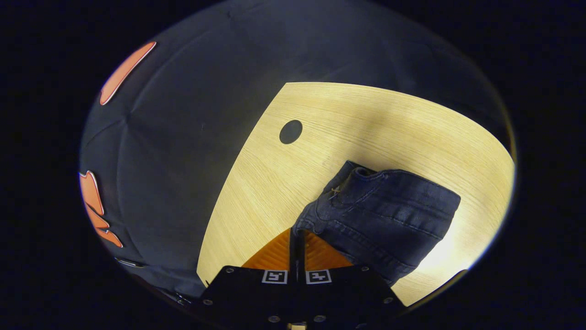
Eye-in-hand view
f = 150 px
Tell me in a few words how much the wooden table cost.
can't tell from the photo

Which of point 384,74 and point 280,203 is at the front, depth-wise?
point 280,203

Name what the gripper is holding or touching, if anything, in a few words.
dark blue folded fabric, apparently denim

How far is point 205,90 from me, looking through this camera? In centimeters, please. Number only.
22.2

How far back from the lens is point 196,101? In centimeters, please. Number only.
22.0

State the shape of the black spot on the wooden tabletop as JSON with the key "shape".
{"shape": "round"}

